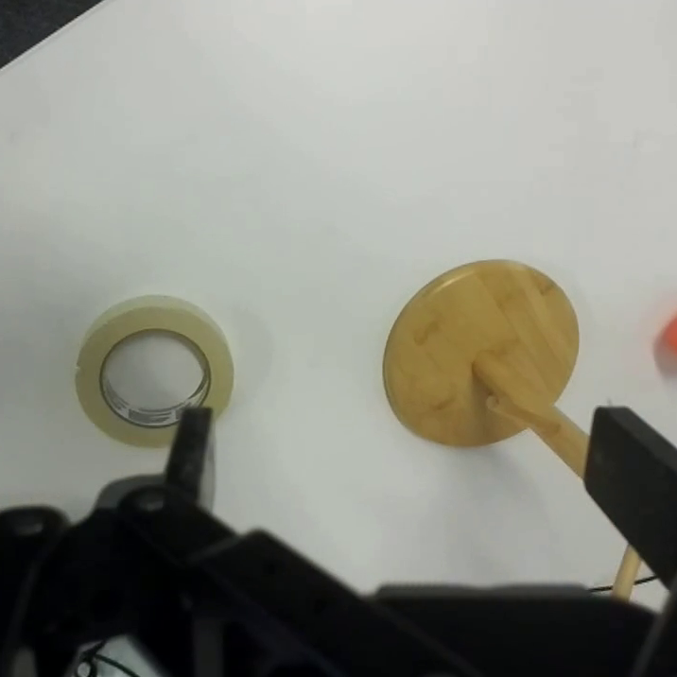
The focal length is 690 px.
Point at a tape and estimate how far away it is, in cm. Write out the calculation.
Location: (141, 426)
Edges: (83, 409), (219, 329)
Apparent span = sqrt((219 - 83)^2 + (409 - 329)^2) = 158 px
Actual span ≈ 11.8 cm
Depth = focal length * actual span / apparent span = 690 * 11.8 / 158 = 51.5 cm
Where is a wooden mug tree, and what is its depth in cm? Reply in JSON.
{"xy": [485, 334], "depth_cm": 55.3}
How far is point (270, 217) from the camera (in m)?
0.504
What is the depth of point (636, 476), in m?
0.138
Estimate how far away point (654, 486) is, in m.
0.132
